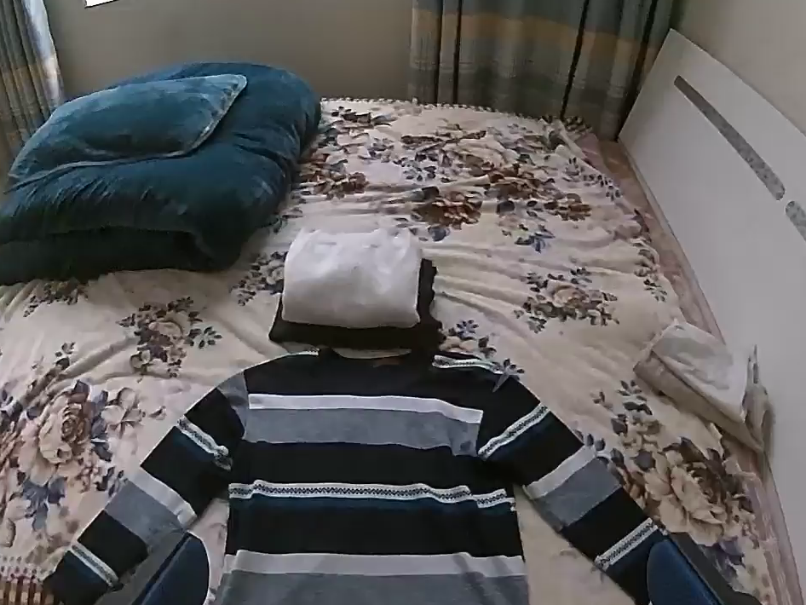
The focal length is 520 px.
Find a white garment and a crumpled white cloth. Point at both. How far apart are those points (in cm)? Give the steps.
White garment: at (352, 288), depth: about 95.2 cm
Crumpled white cloth: at (705, 377), depth: about 92.4 cm
Difference across the image: about 70.3 cm
Depth difference = 95.2 - 92.4 = 2.8 cm
Total distance = sqrt(difference across the image^2 + depth difference^2) = sqrt(70.3^2 + 2.8^2) = 70.4 cm
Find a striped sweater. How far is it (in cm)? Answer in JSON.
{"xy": [373, 522], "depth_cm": 75.4}
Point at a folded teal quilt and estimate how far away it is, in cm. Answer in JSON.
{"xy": [152, 173], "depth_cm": 96.9}
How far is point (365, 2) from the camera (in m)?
1.553
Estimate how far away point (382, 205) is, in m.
1.243
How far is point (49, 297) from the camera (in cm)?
101.3
